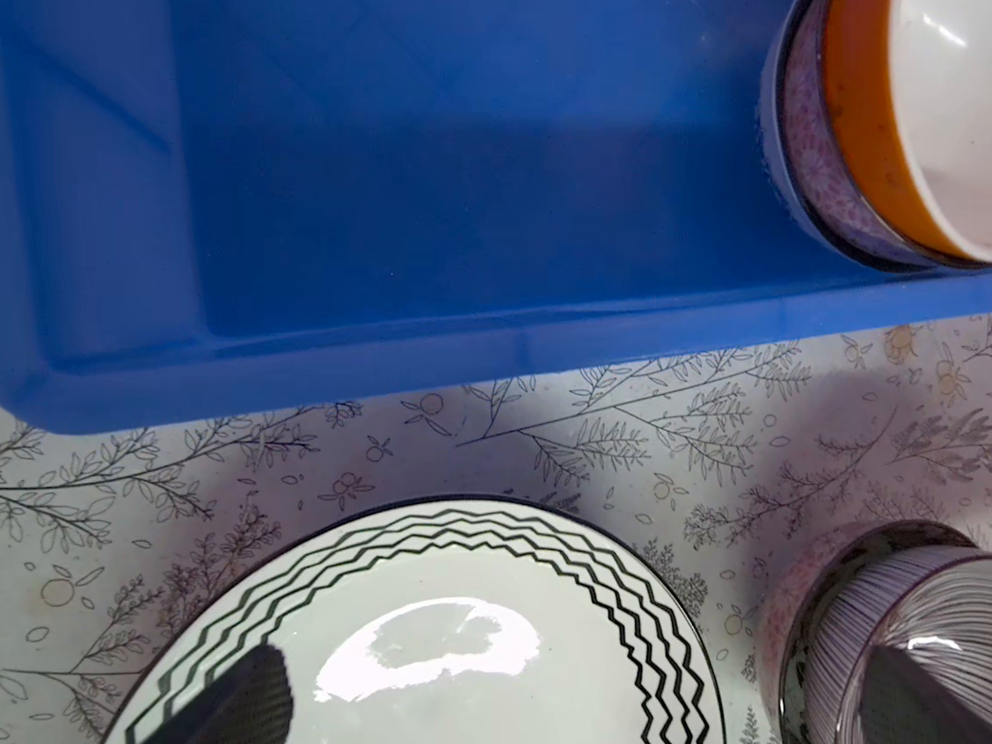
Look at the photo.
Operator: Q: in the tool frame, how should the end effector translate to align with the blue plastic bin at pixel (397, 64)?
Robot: Left: 6.6 cm / up: 7.5 cm.
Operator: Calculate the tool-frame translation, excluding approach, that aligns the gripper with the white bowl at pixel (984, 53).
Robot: Right: 15.5 cm / up: 7.9 cm.
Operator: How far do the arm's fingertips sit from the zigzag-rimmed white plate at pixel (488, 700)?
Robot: Around 16.4 cm.
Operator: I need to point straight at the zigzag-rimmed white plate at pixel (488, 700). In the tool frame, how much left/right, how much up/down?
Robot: Left: 3.4 cm / down: 13.4 cm.
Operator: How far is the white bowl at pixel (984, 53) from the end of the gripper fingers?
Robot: Around 25.1 cm.
